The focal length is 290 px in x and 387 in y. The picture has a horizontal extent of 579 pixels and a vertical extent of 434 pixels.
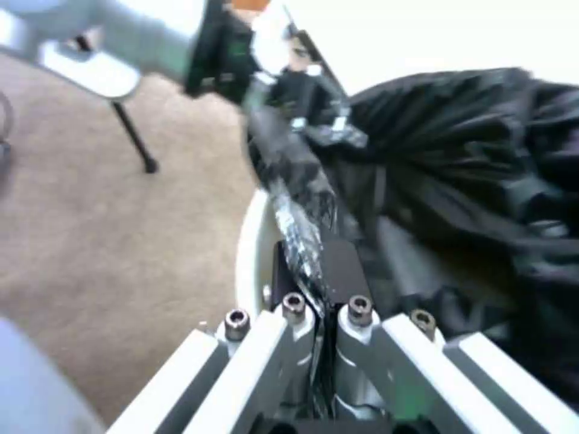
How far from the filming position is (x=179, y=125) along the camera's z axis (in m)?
0.89

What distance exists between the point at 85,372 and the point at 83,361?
1.7cm

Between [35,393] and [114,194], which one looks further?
[114,194]

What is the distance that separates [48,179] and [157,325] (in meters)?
0.43

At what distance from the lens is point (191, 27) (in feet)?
0.79

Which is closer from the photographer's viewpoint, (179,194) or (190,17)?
(190,17)

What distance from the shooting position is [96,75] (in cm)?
24.0

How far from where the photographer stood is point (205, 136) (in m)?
0.88

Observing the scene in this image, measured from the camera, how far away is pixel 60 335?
512 millimetres

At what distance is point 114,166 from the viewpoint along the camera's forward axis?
0.75 m

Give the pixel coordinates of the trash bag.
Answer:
[301,229]

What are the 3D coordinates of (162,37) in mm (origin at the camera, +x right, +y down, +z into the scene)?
(-105, -111, 239)

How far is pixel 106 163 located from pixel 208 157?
0.26 m

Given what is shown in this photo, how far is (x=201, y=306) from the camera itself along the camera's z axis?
0.58 meters

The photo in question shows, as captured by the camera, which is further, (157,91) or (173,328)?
(157,91)

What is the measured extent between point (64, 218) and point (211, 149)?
374 mm

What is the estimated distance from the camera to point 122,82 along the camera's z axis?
0.25 m

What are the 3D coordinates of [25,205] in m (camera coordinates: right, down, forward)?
(-0.593, -0.019, 0.649)
